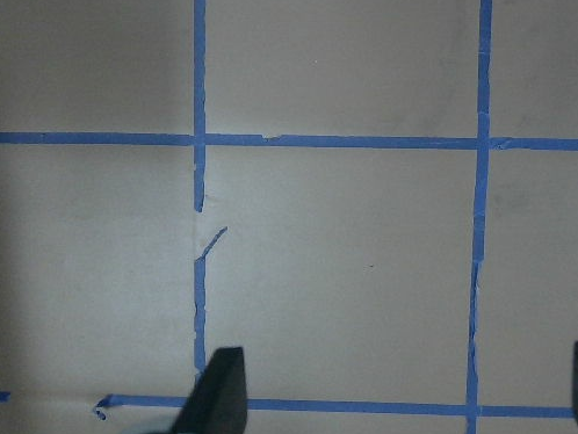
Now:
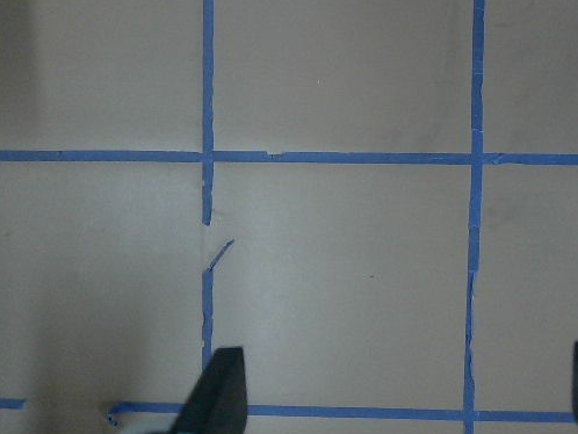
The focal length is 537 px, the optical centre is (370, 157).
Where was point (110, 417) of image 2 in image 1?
[99, 410]
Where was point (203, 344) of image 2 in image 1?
[195, 335]
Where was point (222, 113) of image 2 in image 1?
[214, 93]
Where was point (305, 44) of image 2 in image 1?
[303, 21]
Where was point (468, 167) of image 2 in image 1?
[474, 152]
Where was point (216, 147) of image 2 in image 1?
[208, 130]
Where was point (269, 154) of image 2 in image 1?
[265, 138]
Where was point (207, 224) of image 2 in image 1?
[199, 211]
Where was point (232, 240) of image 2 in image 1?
[225, 228]
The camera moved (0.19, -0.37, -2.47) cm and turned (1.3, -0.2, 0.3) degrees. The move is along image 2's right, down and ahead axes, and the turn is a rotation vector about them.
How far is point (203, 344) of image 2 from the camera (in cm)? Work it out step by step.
Match in image 1: (195, 335)
Lens distortion: small
Corrected for the turn = (195, 335) rotated by (-1.3, 0.2, -0.3) degrees = (197, 349)
Shift in x = 197 - 203 = -6 px, too small to triangulate
Estimated depth ≈ 50.8 cm
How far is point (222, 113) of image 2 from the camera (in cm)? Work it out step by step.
Match in image 1: (214, 93)
Lens distortion: small
Corrected for the turn = (214, 93) rotated by (-1.3, 0.2, -0.3) degrees = (216, 106)
Shift in y = 106 - 113 = -7 px, too small to triangulate
Estimated depth ≈ 49.4 cm
